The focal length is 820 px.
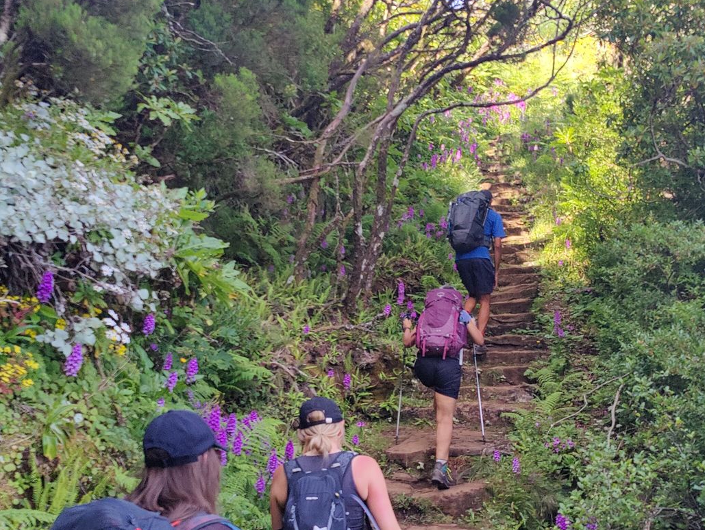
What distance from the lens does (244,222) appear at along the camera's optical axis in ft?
27.1

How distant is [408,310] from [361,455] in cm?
597

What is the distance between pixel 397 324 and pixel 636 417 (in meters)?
2.98

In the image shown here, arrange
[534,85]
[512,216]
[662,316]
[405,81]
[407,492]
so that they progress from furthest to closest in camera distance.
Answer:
[534,85] → [512,216] → [405,81] → [662,316] → [407,492]

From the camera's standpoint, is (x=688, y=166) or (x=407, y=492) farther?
(x=688, y=166)

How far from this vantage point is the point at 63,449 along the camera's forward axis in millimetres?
4591

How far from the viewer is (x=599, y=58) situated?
39.4ft

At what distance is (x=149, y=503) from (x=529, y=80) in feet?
56.8

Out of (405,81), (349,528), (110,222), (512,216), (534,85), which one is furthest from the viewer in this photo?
(534,85)

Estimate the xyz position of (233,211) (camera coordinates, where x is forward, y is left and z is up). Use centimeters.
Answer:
(818, 116, 52)

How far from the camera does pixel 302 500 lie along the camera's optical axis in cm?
324

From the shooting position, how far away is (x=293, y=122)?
9066 millimetres

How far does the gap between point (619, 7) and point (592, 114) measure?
10.3 ft

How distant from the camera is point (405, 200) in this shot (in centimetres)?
1171

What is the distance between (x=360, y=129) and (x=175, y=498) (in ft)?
24.0

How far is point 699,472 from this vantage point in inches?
215

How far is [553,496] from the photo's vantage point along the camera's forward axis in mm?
6317

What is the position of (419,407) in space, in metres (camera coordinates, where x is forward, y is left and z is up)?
(8.27, -0.69, -1.46)

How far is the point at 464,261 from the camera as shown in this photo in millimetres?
7416

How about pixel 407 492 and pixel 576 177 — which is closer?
pixel 407 492

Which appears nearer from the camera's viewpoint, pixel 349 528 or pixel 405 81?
pixel 349 528

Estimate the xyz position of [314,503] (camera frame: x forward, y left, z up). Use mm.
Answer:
(3223, 149, -948)

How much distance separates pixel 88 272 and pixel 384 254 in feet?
18.0
